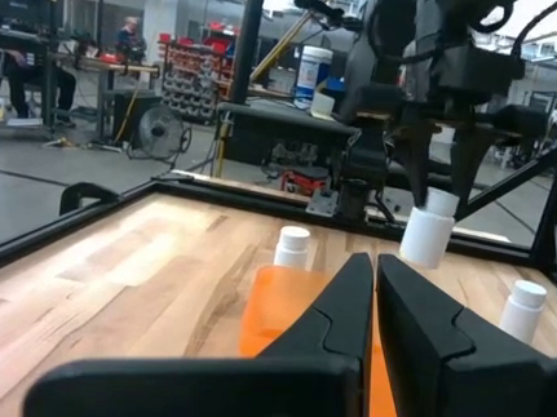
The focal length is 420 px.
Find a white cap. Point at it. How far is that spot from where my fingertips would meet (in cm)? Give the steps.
Where the fingertips would meet: at (375, 272), depth: about 11.0 cm
White cap: at (524, 297), depth: about 48.6 cm
Ahead = object depth - fingertip depth = 48.6 - 11.0 = 37.6 cm
Right of the fingertips: about 20.8 cm
Down from the fingertips: about 9.6 cm
Straight-line distance = sqrt(ahead^2 + right^2 + down^2) = sqrt(37.6^2 + 20.8^2 + 9.6^2) = 44.0 cm
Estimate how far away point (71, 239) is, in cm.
56.6
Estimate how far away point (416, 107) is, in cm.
37.4
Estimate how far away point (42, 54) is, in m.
3.601
